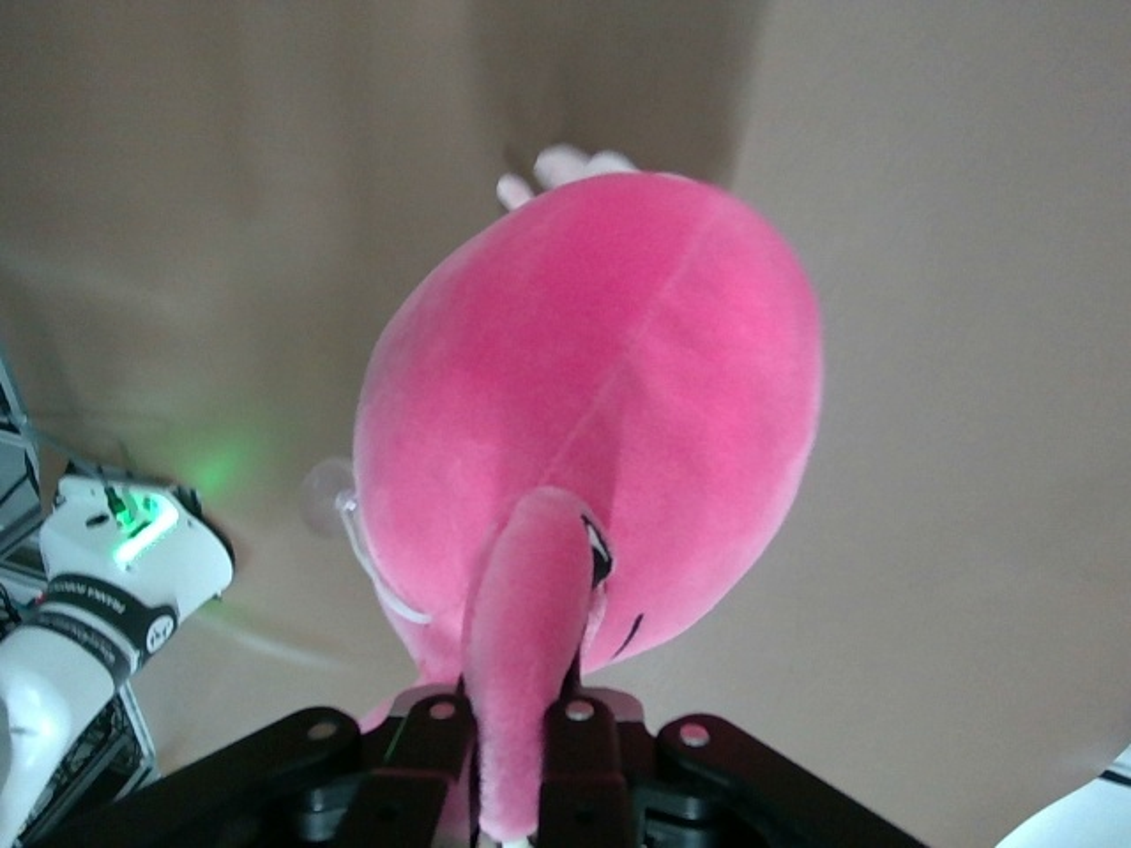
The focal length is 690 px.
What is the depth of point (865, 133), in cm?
40.2
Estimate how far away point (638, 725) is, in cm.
12.4
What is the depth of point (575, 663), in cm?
13.5
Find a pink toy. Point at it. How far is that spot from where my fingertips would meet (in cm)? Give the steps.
Where the fingertips would meet: pixel (527, 690), depth ≈ 16.4 cm
Pink toy: pixel (594, 387), depth ≈ 17.2 cm
Forward = object depth - fingertip depth = 17.2 - 16.4 = 0.8 cm
Right of the fingertips ≈ 1.6 cm
Down from the fingertips ≈ -7.3 cm
Distance = √(forward² + right² + down²) = √(0.8² + 1.6² + (-7.3)²) = 7.5 cm
